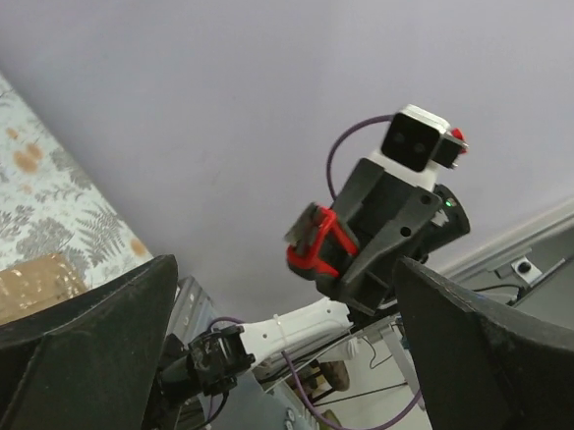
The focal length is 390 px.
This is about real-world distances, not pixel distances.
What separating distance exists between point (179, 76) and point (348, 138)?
0.336 metres

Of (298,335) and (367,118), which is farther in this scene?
(367,118)

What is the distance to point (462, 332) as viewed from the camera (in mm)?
91

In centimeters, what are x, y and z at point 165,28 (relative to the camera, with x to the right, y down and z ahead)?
(-21.3, -32.7, 67.5)

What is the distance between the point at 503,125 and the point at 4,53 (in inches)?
36.70

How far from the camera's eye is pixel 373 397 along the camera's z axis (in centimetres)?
272.1

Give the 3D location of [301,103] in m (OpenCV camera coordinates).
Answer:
(0.027, -0.208, 0.720)

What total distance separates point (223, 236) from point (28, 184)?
36.2 centimetres

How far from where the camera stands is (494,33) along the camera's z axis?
0.680 metres

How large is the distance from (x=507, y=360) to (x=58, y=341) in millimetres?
85

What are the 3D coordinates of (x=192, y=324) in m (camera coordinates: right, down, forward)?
(-0.189, 0.218, 0.765)

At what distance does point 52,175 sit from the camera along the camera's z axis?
0.630 m

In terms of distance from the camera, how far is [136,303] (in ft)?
0.360

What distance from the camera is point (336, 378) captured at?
2003mm

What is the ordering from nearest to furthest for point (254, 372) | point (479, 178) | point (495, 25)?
point (495, 25), point (479, 178), point (254, 372)

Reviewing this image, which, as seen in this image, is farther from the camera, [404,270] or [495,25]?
[495,25]

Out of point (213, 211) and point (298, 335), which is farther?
point (213, 211)

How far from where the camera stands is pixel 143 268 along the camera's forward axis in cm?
12.5

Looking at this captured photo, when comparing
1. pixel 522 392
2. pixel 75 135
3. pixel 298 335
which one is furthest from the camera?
pixel 75 135

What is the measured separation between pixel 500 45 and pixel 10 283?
2.613 ft

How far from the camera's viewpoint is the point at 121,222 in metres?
0.738

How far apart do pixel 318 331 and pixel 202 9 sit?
576mm

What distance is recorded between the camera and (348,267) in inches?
8.82
